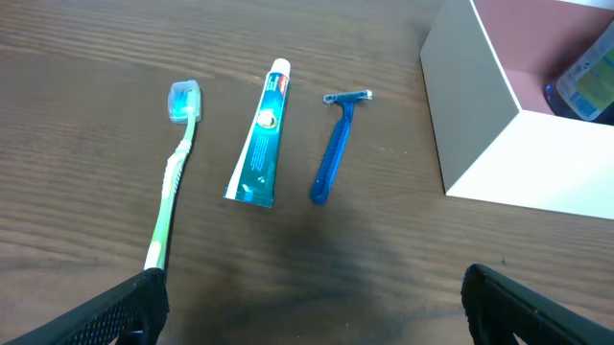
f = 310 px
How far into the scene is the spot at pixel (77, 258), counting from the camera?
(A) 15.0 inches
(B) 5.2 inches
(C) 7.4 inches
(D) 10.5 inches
C
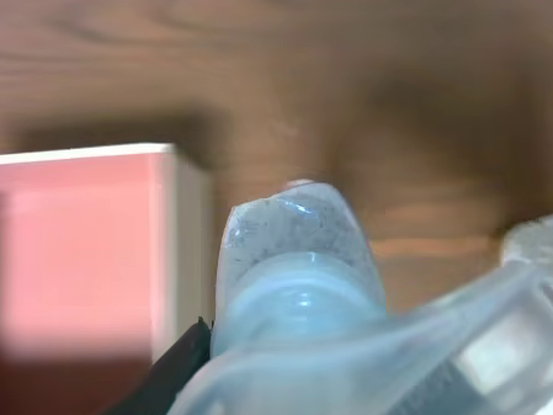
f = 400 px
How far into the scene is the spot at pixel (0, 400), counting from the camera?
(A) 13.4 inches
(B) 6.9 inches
A
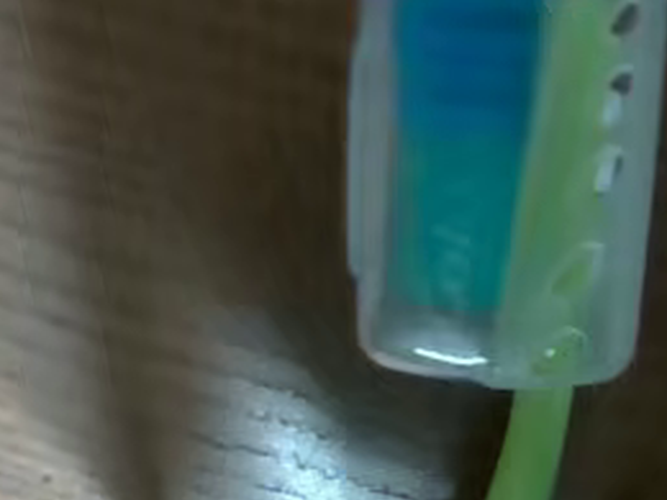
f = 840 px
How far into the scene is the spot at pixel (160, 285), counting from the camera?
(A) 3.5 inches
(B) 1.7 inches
A
